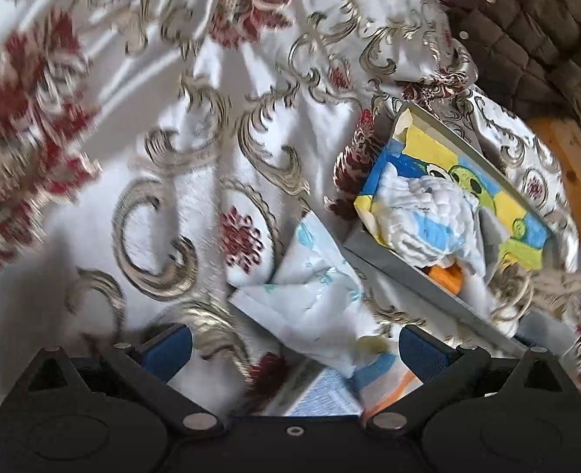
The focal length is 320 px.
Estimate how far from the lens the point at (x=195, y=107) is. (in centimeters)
22.0 cm
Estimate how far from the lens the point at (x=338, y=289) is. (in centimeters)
19.4 cm
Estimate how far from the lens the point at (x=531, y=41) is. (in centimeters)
50.1 cm
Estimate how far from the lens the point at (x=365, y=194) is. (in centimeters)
28.5 cm
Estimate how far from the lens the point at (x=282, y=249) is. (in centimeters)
23.0 cm
